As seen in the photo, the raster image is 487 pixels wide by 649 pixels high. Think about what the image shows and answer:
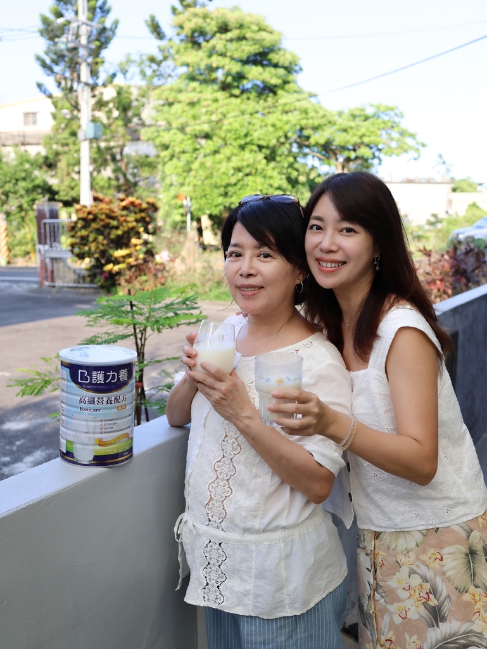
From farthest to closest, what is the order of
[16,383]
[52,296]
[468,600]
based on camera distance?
[52,296] → [16,383] → [468,600]

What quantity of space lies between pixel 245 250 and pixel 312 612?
1035mm

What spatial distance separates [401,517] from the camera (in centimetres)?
177

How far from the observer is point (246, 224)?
5.57 feet

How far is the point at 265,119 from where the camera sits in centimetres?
2148

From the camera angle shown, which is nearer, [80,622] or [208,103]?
[80,622]

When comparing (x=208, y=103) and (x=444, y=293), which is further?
(x=208, y=103)

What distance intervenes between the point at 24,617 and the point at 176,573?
2.07 feet

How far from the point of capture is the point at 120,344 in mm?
9008

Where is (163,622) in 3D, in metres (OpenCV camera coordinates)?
(-0.25, 0.94, 1.87)

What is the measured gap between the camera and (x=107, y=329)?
13.1ft

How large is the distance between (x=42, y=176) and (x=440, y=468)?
29.7m

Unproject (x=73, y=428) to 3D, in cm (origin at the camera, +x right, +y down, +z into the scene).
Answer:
(-43, 26, 149)

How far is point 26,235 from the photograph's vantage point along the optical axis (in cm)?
2788

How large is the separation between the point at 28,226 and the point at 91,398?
94.5 ft

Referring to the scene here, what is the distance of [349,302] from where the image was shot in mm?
1832

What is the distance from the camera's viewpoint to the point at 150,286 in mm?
14195

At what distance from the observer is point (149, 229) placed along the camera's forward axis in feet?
50.6

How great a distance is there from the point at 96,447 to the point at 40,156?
30.0 meters

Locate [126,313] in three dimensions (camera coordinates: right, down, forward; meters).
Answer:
(-0.63, -0.06, 3.21)

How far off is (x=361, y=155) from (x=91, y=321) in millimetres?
20044

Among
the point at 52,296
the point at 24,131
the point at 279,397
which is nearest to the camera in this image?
the point at 279,397

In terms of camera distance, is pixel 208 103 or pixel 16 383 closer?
pixel 16 383
